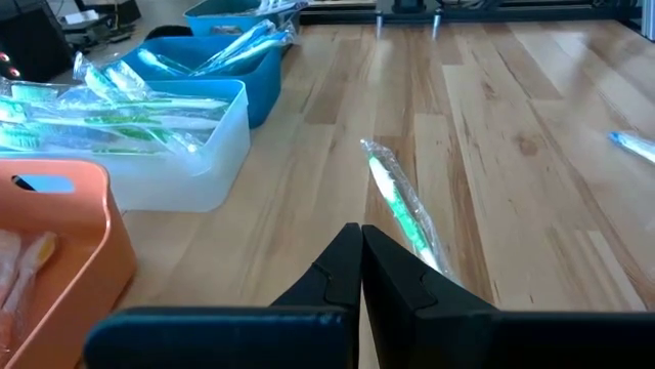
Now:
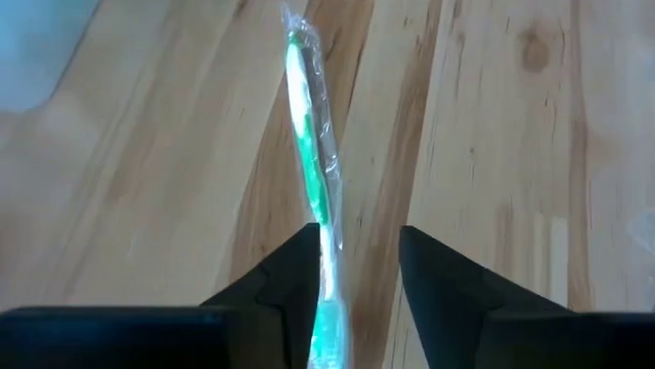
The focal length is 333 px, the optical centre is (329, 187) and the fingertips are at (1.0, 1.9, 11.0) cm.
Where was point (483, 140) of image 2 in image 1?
[515, 194]
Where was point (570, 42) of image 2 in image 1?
[547, 138]
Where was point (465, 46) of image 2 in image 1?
[480, 149]
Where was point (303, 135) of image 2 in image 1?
[394, 200]
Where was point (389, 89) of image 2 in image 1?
[440, 175]
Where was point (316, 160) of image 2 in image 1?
[408, 211]
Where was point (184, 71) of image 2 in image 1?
[305, 180]
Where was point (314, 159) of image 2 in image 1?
[405, 211]
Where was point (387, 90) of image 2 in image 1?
[439, 175]
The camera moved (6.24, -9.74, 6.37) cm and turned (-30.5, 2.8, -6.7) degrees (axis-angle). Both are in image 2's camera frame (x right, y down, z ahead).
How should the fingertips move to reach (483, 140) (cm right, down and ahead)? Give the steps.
Same point in image 1: (515, 194)
Lens distortion: small
With the camera's turn undone = (515, 194) rotated by (30.5, -2.8, 6.7) degrees = (524, 28)
Parallax in y = 28 - 140 = -112 px
Pixels from centre = 28 - 187 = -159 px
Depth = (focal length × move down - pixels from centre × move ahead) / parallax = (333 × (-9.74) - (-159) × 6.37) / (-112) = (-3243.42 - (-1012.83)) / (-112) = -2230.59 / (-112) = 19.9 cm
Right of the camera = (x - centre x) × depth / focal length = (483 - 329) × 19.9 / 333 = 9.2 cm
Down from the camera = (y - centre y) × depth / focal length = (140 - 187) × 19.9 / 333 = -2.8 cm
From the fingertips = (right, down, depth) - fingertips = (9.2, -2.8, 19.9) - (1.0, 1.9, 11.0) = (8.2, -4.7, 8.9) cm
If I closed now, would that point be between the fingertips? no
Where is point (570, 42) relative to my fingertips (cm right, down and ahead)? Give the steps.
Same point in image 1: (547, 138)
Lens distortion: small
With the camera's turn undone = (547, 138) rotated by (30.5, -2.8, 6.7) degrees = (588, -40)
Parallax in y = -40 - 42 = -82 px
Pixels from centre = -40 - 187 = -227 px
Depth = (focal length × move down - pixels from centre × move ahead) / parallax = (333 × (-9.74) - (-227) × 6.37) / (-82) = (-3243.42 - (-1445.99)) / (-82) = -1797.43 / (-82) = 21.9 cm
Right of the camera ≈ 16.1 cm
Down from the camera ≈ -9.6 cm
From the fingertips = (right, down, depth) - fingertips = (16.1, -9.6, 21.9) - (1.0, 1.9, 11.0) = (15.1, -11.5, 10.9) cm
If I closed now, would that point be between the fingertips? no
